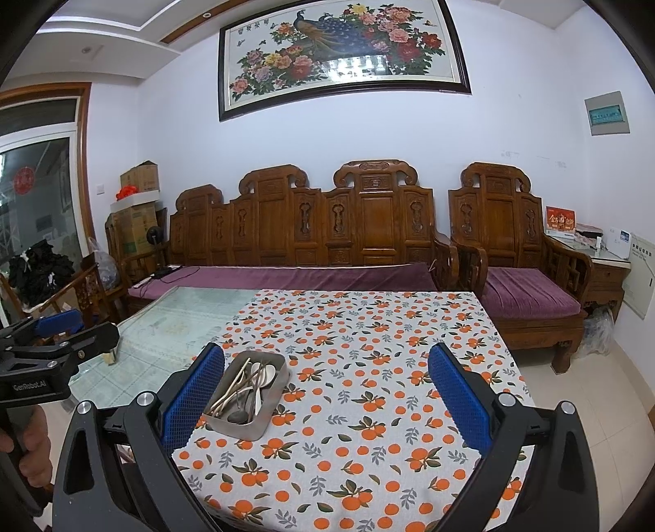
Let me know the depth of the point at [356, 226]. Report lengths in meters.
It's roughly 1.525 m from the lens.
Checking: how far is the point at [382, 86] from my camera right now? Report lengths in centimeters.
Around 124.1 cm.
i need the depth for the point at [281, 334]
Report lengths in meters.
0.706 m from the camera.
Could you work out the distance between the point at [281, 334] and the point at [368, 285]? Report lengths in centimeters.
Just about 64.0 cm.
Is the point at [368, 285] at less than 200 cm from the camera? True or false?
True.
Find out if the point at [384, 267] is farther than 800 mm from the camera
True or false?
True.
